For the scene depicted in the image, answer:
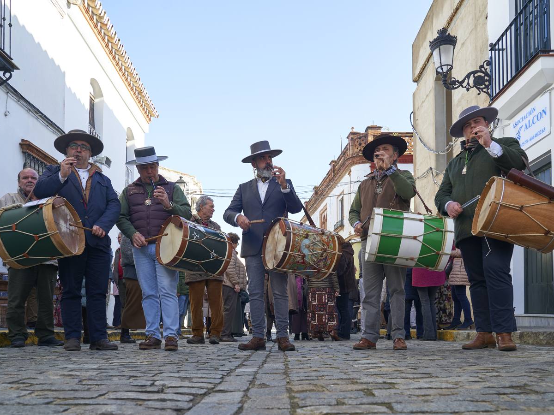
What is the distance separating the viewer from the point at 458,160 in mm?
6668

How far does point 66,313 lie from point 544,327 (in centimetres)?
621

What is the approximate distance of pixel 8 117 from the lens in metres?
12.1

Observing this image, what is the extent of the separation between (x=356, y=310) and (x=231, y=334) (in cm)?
846

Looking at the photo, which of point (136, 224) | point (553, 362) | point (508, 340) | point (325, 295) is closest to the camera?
point (553, 362)

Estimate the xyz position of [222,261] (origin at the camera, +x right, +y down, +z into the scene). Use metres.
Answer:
(-0.55, 0.54, 7.23)

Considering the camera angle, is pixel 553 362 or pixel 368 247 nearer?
pixel 553 362

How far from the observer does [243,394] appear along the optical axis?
3.38 metres

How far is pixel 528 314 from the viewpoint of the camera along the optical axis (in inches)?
450

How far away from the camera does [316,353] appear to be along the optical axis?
643 centimetres

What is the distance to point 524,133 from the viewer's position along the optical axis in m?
11.4

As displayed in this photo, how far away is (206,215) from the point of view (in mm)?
9326

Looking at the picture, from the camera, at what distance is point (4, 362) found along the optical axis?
520 centimetres

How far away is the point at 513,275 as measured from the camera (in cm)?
1215

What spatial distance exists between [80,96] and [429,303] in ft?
37.2

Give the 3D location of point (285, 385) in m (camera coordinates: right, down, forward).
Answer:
(0.04, 0.92, 3.70)

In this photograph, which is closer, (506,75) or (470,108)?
(470,108)

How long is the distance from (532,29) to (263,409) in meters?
9.88

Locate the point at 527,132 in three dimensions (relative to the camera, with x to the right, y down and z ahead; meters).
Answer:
(3.96, -1.18, 11.28)

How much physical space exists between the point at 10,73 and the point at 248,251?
638 centimetres

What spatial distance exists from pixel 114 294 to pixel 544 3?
8.59 meters

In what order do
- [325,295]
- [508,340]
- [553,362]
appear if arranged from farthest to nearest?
1. [325,295]
2. [508,340]
3. [553,362]
